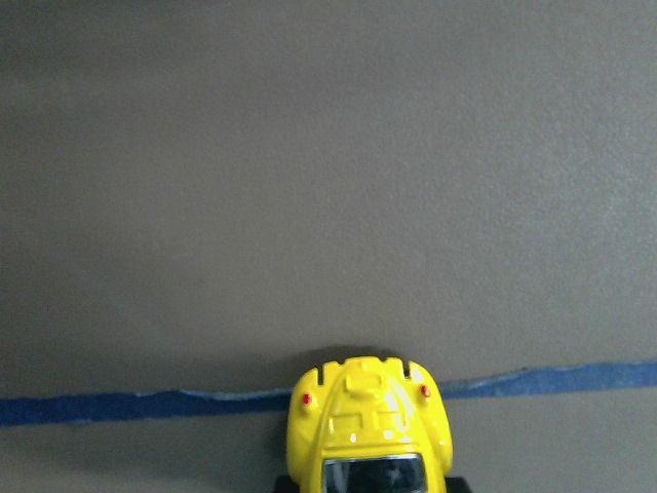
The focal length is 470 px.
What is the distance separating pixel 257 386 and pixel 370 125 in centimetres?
8.6

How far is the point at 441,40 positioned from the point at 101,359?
0.136 m

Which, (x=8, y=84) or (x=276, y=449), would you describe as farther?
(x=276, y=449)

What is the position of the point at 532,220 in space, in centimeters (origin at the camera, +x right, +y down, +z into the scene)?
(5.8, -0.7, 13.7)

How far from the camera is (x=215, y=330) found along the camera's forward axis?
0.472ft

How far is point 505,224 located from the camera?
13.7cm

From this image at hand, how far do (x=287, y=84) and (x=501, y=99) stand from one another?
5.8 centimetres

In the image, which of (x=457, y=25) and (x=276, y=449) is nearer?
(x=457, y=25)

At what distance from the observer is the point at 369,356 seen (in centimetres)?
14.6

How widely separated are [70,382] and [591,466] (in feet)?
0.561

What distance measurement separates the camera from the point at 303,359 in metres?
0.146

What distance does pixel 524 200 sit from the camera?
13.5 cm

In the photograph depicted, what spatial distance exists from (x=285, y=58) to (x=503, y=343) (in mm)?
105

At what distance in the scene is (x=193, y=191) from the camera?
134 mm

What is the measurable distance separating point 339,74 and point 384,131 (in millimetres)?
19

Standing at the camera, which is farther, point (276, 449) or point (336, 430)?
point (276, 449)

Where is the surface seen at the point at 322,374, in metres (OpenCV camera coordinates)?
(-0.002, 0.037, 0.135)

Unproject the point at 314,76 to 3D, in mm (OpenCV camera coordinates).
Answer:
(-4, -45, 127)

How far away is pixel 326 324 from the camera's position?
0.472ft

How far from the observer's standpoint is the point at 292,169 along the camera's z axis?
13.3 centimetres

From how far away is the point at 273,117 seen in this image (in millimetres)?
129
